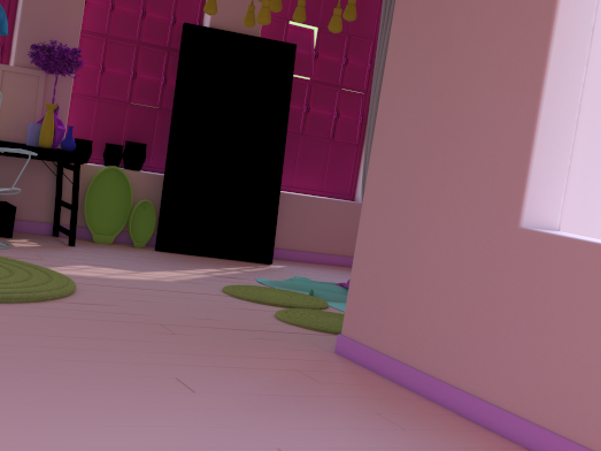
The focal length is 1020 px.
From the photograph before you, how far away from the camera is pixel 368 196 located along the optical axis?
5790 mm

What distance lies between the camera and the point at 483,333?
15.5ft

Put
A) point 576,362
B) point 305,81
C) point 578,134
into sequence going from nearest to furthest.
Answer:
1. point 576,362
2. point 578,134
3. point 305,81

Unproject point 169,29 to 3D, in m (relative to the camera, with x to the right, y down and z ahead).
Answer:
(-1.28, -1.92, 10.07)

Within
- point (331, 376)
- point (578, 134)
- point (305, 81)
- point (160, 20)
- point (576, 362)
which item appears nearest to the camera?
point (576, 362)

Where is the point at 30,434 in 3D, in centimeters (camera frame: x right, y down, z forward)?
(-92, 71, 353)

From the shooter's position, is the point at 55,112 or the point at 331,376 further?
the point at 55,112

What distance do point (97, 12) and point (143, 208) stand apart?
1.91 metres

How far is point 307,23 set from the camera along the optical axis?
1072 centimetres

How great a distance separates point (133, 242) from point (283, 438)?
19.6 ft

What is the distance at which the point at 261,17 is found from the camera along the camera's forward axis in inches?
274

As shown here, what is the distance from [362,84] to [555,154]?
6.61 meters

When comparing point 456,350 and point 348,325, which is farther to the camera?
point 348,325

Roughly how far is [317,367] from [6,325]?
5.28 feet

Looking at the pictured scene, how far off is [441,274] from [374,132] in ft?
3.64

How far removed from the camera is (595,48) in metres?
4.75

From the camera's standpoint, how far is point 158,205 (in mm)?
10028

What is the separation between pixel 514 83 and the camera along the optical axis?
15.5ft

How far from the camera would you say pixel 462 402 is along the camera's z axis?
4.78 metres

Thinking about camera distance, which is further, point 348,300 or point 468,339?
point 348,300

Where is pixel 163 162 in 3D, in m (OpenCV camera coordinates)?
(-1.36, -0.62, 10.23)

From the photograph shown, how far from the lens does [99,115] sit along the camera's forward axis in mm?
9884

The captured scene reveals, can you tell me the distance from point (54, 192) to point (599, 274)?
6.50m
